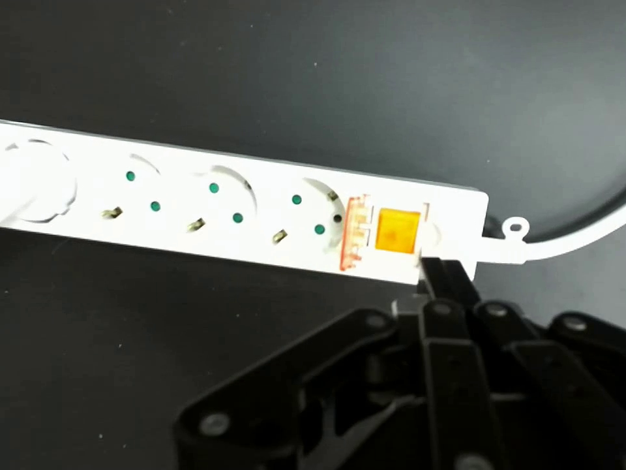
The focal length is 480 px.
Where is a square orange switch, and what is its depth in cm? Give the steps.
Position in the image: (398, 230)
Endpoints: (394, 252), (400, 210)
Span in the image = √((400 - 394)² + (252 - 210)²) = 42 px
Real span ≈ 2.1 cm
Depth = focal length × real span / span in the image = 480 × 2.1 / 42 = 24.0 cm
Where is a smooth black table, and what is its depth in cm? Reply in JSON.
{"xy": [67, 352], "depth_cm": 28.2}
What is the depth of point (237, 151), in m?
0.264
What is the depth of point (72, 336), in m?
0.280
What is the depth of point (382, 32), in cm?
25.3
